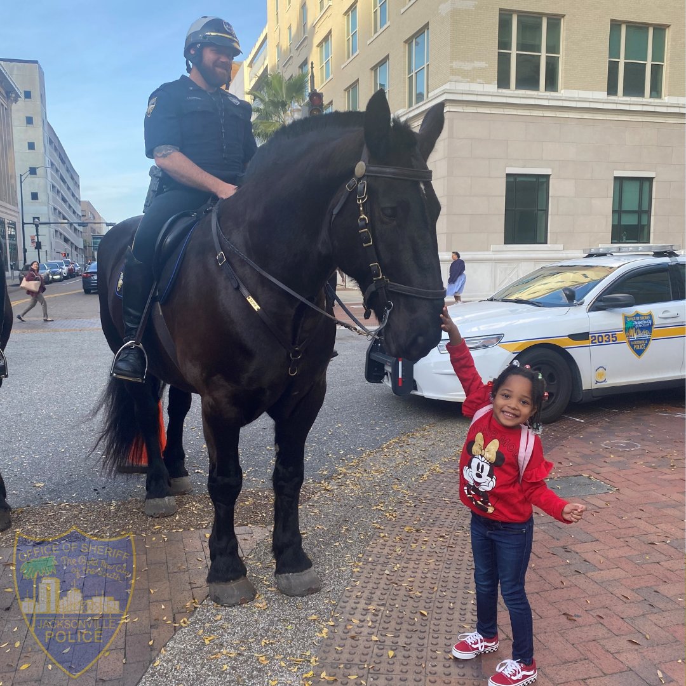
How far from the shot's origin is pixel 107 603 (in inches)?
124

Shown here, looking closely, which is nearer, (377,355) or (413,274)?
(413,274)

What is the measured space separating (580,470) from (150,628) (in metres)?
3.74

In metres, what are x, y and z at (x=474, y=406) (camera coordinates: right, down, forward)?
(0.60, 0.29, 2.76)

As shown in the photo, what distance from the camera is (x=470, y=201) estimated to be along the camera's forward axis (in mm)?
23156

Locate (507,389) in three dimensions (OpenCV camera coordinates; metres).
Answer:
(0.67, 0.19, 2.49)

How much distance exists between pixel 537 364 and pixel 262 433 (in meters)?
3.10

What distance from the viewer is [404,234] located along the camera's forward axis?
2504 millimetres

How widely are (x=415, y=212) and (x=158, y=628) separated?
2.31 metres

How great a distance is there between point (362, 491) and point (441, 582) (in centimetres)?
146

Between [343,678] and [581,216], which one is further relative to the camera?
[581,216]

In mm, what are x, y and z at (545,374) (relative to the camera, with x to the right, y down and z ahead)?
(2236, 346, 6676)

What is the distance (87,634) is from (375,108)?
8.99 ft

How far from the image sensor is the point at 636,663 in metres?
2.67

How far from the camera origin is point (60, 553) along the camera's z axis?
366cm

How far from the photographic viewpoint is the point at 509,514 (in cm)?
252

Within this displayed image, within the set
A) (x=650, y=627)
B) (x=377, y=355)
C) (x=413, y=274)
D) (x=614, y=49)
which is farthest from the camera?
(x=614, y=49)

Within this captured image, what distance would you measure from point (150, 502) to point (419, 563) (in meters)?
1.95

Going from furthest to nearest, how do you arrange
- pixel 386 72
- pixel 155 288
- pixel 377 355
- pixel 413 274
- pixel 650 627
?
1. pixel 386 72
2. pixel 377 355
3. pixel 155 288
4. pixel 650 627
5. pixel 413 274

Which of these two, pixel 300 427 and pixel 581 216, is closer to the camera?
pixel 300 427

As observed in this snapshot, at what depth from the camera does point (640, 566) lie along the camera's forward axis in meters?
3.53

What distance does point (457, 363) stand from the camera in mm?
2836

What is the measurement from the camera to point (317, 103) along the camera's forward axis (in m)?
11.5
